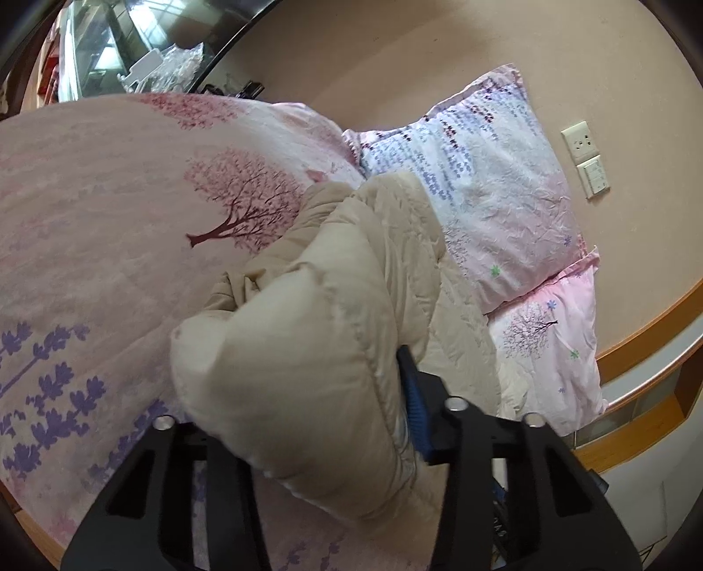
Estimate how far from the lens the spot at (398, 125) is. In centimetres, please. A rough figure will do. The camera is 48 centimetres from the spot at (398, 125).
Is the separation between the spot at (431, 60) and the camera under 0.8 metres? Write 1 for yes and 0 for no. 1
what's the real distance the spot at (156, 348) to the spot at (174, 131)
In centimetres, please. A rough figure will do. Around 14 centimetres, point to point.
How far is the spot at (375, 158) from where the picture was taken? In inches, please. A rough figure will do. Roughly 16 inches from the viewpoint.
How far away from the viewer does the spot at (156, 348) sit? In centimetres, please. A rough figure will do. Estimated at 9 centimetres.
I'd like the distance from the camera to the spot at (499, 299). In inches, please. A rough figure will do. That's 19 inches.
